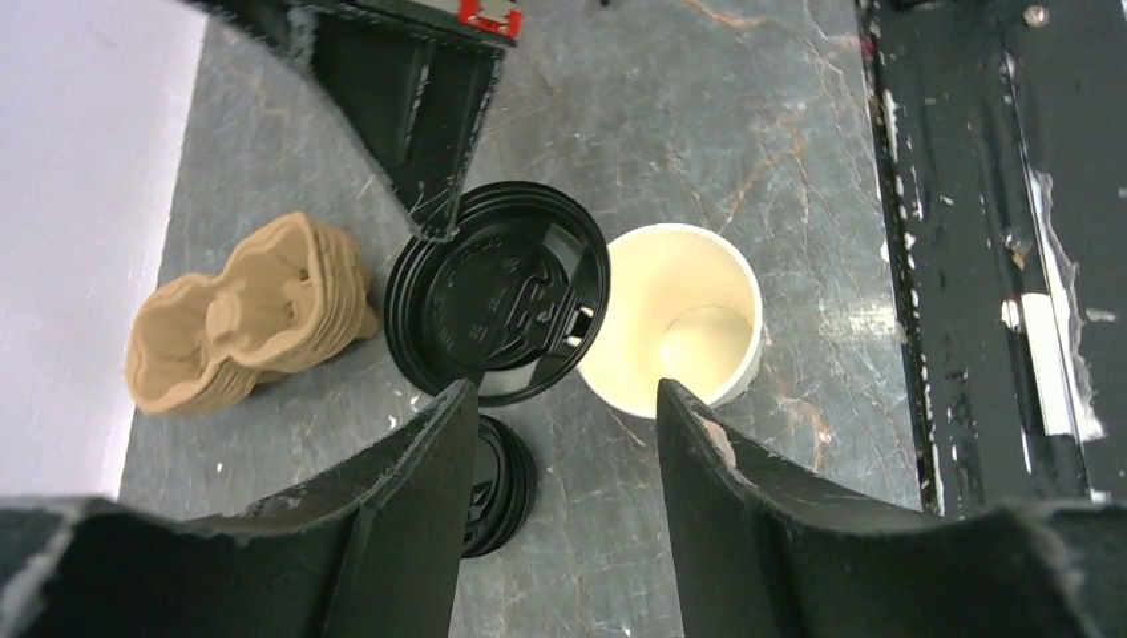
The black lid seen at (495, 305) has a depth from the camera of 228 mm.
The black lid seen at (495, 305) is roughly 93 mm across.
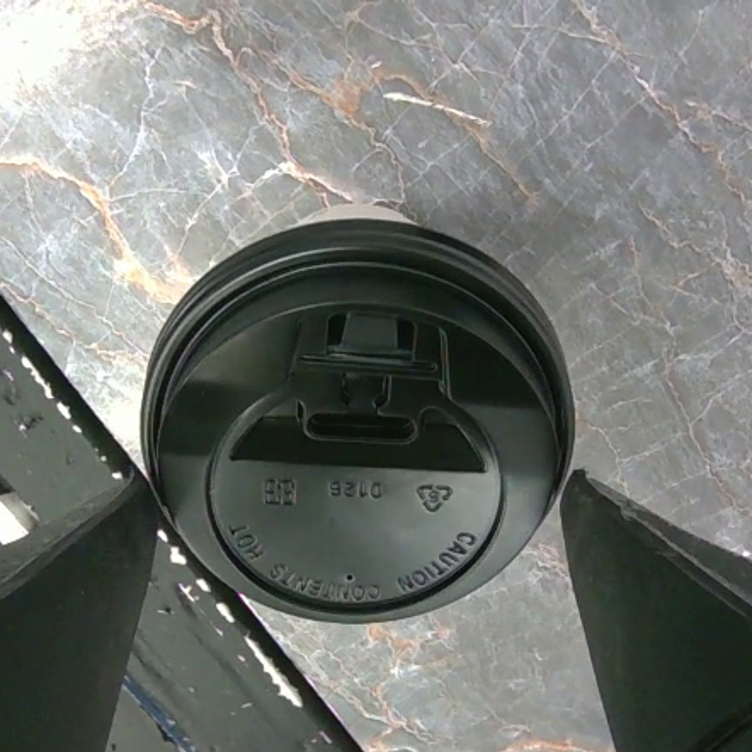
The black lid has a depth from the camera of 138 mm.
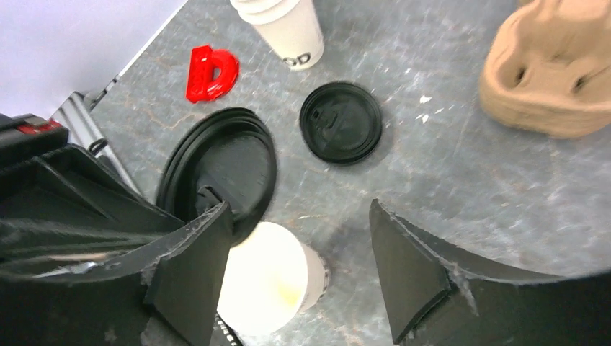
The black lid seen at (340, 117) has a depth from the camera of 361 mm.
